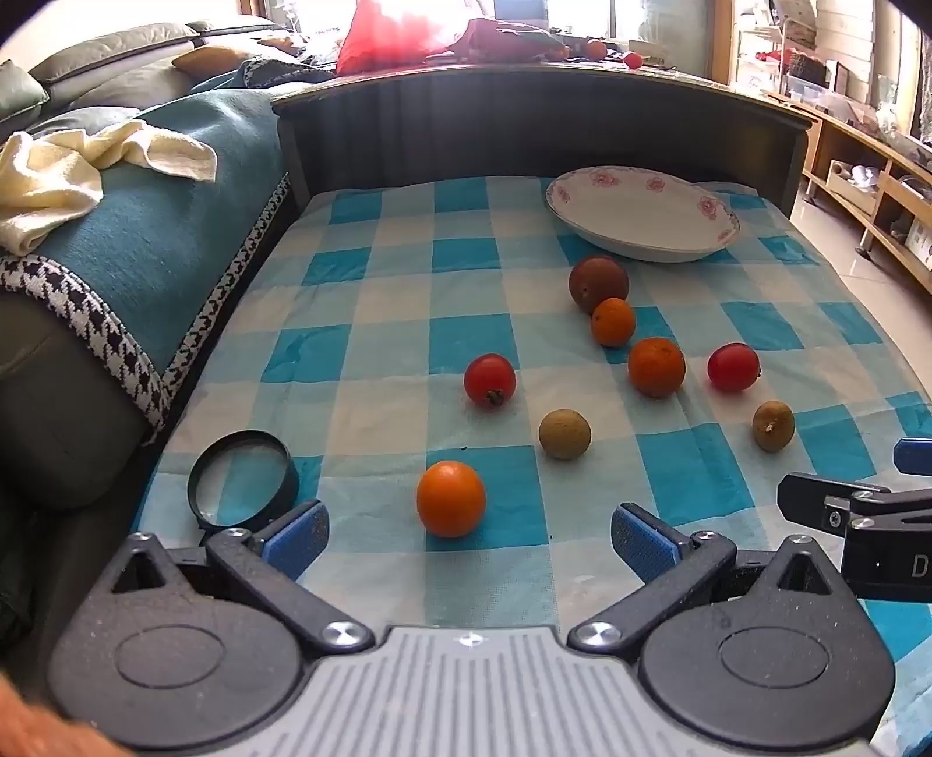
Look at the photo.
The real width of the orange fruit near column 450, row 498 is roughly 1.2 inches.
Of the orange fruit near column 450, row 498 and the empty plate near column 641, row 212, the one with the larger depth is the empty plate.
